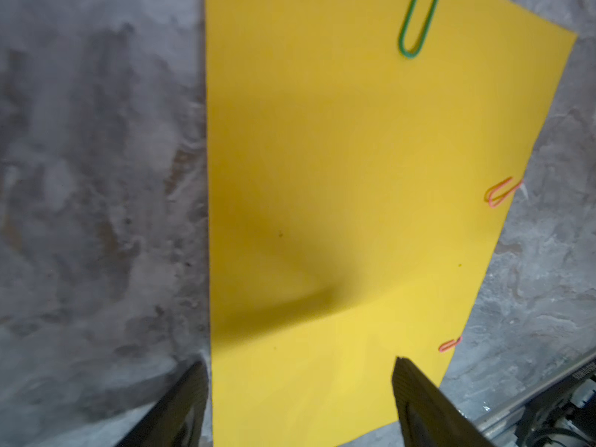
Work out how far the spot at pixel (319, 170) is from the camera's viewpoint. Measure in inches. Answer in JSON. -> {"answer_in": 3.3}
Identify whichever of the spot at pixel (501, 239) and the spot at pixel (11, 374) lies farther from the camera. Answer in JSON. -> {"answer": "spot at pixel (501, 239)"}
In this picture, how far from the camera is the spot at pixel (181, 393)? Measure in inches. Answer in JSON. -> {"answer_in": 2.9}
distance camera the spot at pixel (85, 342)
Measure in inches. Answer in JSON. -> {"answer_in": 3.0}
What's the distance between the spot at pixel (501, 239) and the spot at pixel (377, 139)? Measure in inches. Answer in JSON. -> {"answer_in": 4.1}
Would you say the spot at pixel (386, 231) sits under 2 inches away from the camera? Answer in JSON. -> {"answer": false}
From the camera, how far is the spot at pixel (377, 139)? Measure in inches. Answer in JSON. -> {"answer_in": 3.5}
